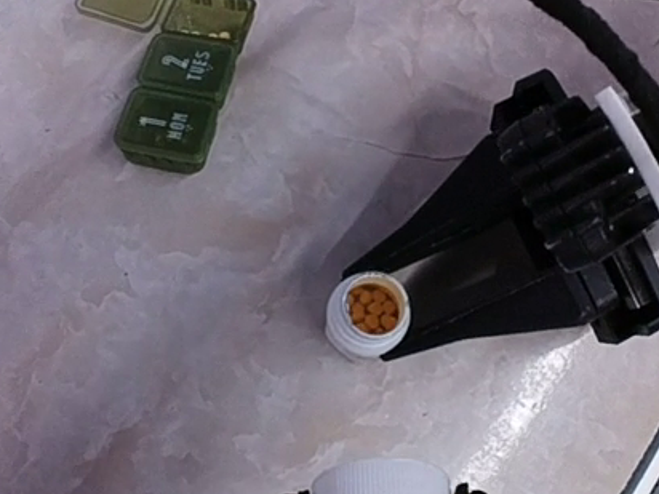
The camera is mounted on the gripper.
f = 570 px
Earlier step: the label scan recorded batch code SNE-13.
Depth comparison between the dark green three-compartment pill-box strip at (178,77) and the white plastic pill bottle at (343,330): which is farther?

The dark green three-compartment pill-box strip is the farther one.

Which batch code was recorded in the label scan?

The recorded batch code was SNE-13.

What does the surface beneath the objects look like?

Pale pinkish-grey, marble-patterned

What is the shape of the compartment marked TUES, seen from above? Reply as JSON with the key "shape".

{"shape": "square with rounded corners"}

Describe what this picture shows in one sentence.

A black gripper holds an open white bottle of orange pills, with a green pill organizer at the upper left and a white ridged cap at the bottom edge.

